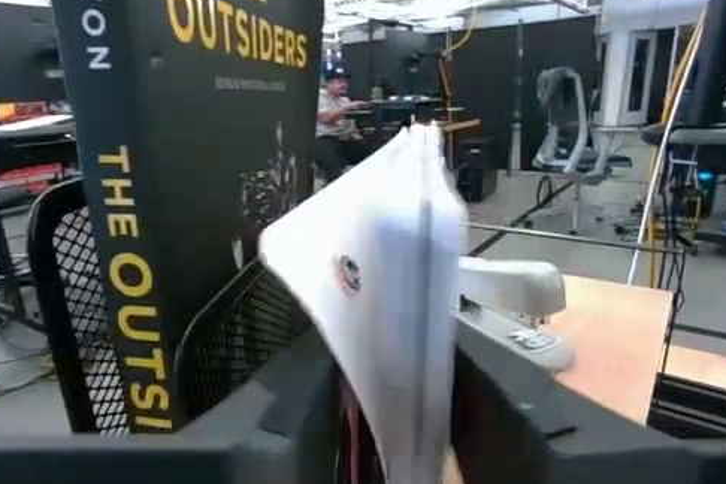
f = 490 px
The black book — how much sideways and how much up or down to line up? Roughly is fine.
The offset is 4 centimetres to the left and 6 centimetres up.
